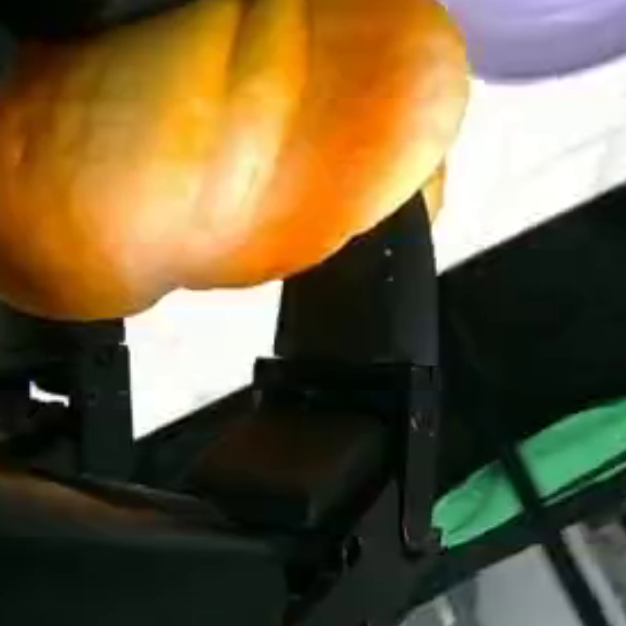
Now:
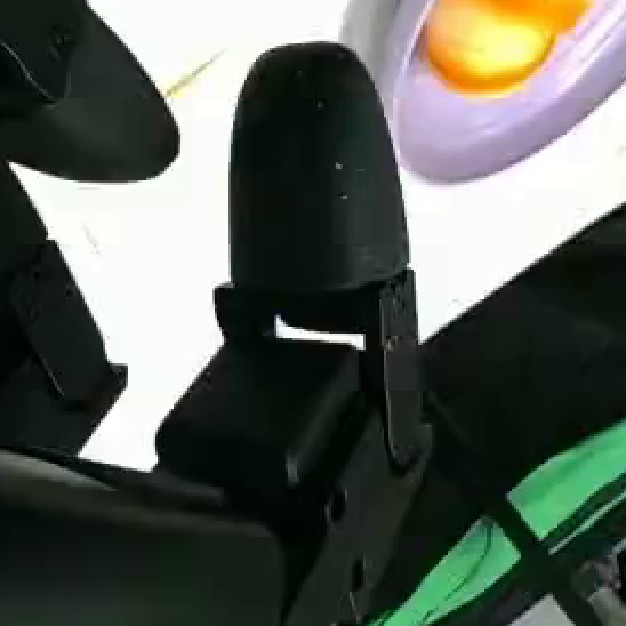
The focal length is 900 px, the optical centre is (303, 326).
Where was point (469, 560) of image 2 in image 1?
[467, 507]
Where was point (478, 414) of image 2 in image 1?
[505, 349]
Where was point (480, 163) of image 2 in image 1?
[552, 57]
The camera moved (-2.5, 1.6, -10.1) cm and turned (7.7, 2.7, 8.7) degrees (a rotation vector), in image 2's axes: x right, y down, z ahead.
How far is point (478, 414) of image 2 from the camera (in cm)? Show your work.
Match in image 1: (505, 349)
Lens distortion: small
Corrected for the turn = (505, 349) rotated by (-7.7, -2.7, -8.7) degrees = (473, 442)
Shift in y = 442 - 414 = 28 px
Pixels from centre = 442 - 326 = 116 px
Depth = (focal length * move down - pixels from centre * move ahead) / shift = (900 * 1.6 - 116 * (-10.1)) / 28 = (1440 - (-1171.6)) / 28 = 2611.6 / 28 = 93.3 cm
